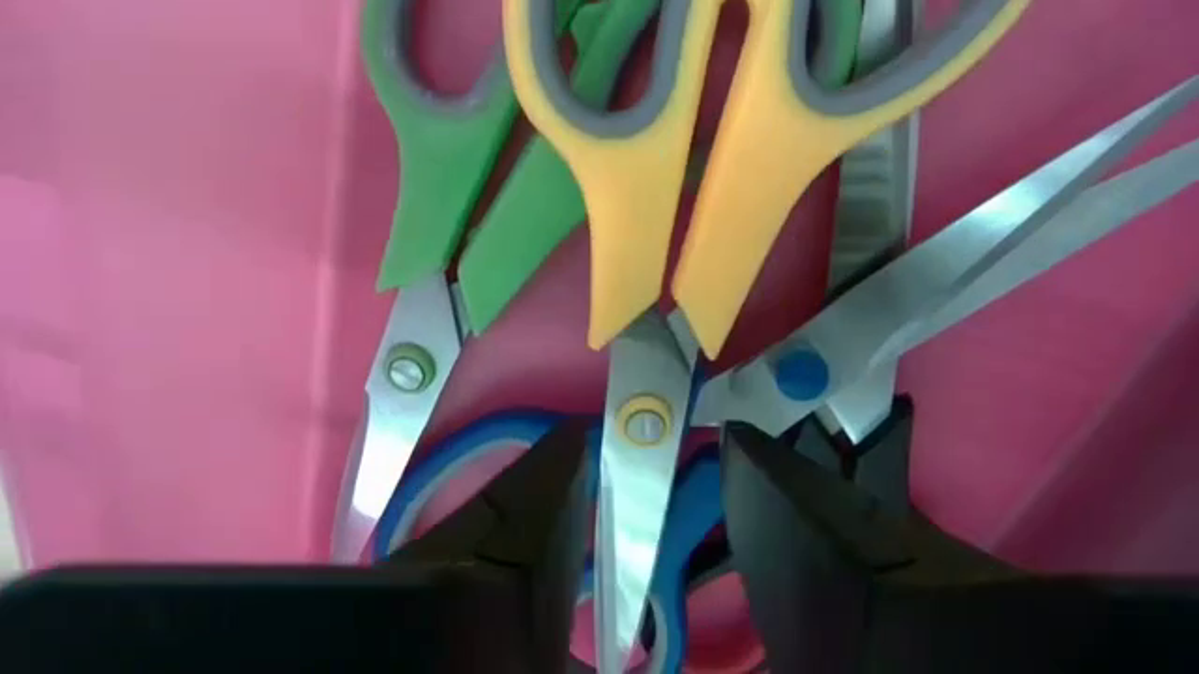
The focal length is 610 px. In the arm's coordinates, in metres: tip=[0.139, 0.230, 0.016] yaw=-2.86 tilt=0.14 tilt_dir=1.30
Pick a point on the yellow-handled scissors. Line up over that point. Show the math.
Yellow-handled scissors: pixel (793, 122)
Going straight down, the gripper lands at: (657, 426)
Gap right in the picture ~ 0.016 m
Gap up in the picture ~ 0.055 m
Picture right, in the arm's axes = (cos(yaw), sin(yaw)) = (cos(-2.86), sin(-2.86)) = (-0.961, -0.278)
Picture up, in the arm's axes = (-sin(yaw), cos(yaw)) = (0.278, -0.961)
Move = gap right * picture right + gap up * picture up = 0.016 * (-0.961, -0.278) + 0.055 * (0.278, -0.961) = (0.000, -0.057) m
Goal = tip + move = (0.139, 0.230) + (0.000, -0.057) = (0.139, 0.173) m
Distance to move = sqrt(0.000**2 + (-0.057)**2) = 0.057 m
Lined up to begin with (within 0.02 m)? 0.057 >= 0.02, so no
